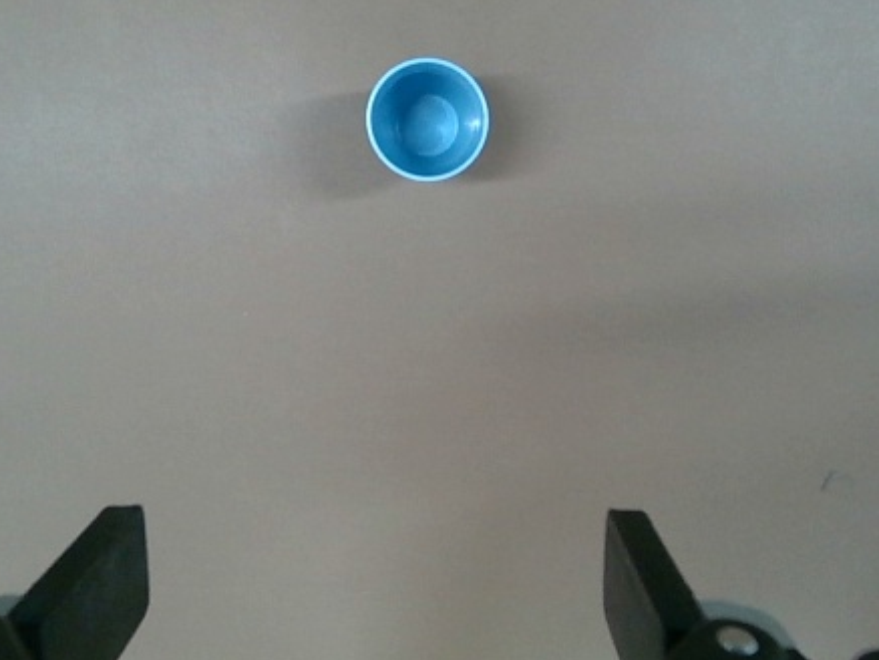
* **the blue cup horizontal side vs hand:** right
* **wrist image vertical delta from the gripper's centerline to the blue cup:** 13.6 centimetres up
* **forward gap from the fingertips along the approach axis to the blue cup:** 42.4 centimetres
